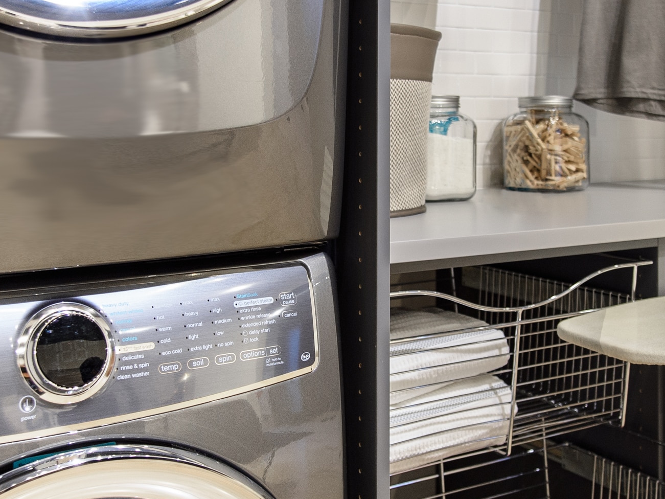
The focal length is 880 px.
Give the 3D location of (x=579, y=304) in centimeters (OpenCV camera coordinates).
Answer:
(46, 10, 163)

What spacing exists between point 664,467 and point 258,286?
0.96 metres

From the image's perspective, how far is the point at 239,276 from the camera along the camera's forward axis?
2.99ft

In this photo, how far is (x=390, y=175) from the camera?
53.3 inches

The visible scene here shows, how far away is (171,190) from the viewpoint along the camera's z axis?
0.85 meters

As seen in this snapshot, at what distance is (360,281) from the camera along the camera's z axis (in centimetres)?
103

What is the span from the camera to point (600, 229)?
4.27 ft

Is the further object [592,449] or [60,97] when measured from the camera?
[592,449]

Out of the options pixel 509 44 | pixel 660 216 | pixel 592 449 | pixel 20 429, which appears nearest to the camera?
pixel 20 429

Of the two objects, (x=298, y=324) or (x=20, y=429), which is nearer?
(x=20, y=429)

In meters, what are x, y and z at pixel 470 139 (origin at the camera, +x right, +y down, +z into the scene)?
(0.27, -0.22, 1.73)

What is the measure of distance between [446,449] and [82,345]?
0.72 m

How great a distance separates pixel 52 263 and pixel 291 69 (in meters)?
0.30

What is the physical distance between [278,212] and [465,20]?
3.96 feet

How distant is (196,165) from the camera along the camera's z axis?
0.86 metres

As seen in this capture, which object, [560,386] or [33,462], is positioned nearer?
[33,462]

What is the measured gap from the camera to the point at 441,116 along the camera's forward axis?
1.69 meters

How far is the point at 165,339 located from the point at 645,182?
1676mm

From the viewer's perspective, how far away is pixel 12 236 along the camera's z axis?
791 mm

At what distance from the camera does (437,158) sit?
1.68 meters

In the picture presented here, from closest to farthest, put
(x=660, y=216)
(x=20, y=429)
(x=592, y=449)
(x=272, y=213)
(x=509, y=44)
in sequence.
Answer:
(x=20, y=429), (x=272, y=213), (x=660, y=216), (x=592, y=449), (x=509, y=44)

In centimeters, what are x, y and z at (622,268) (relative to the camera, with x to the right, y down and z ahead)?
(50, 3, 150)

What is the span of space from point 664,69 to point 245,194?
1.30 m
